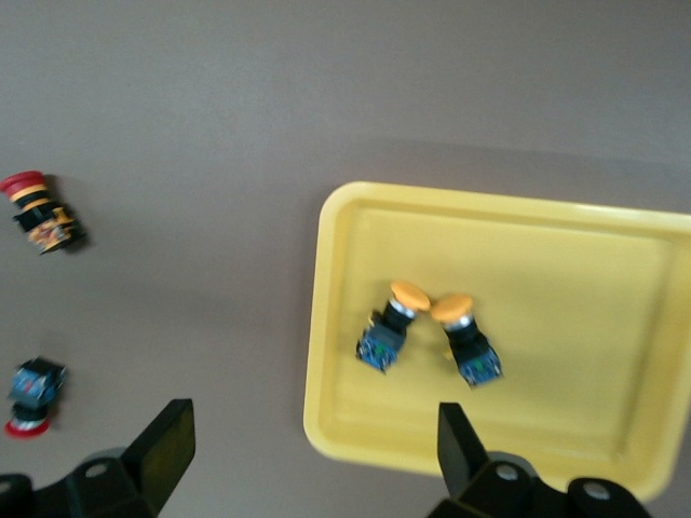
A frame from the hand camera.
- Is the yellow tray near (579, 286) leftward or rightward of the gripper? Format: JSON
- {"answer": "right"}
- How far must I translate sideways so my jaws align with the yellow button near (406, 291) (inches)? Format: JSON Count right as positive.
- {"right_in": 2.6}
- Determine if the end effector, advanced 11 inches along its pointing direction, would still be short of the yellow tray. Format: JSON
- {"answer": false}
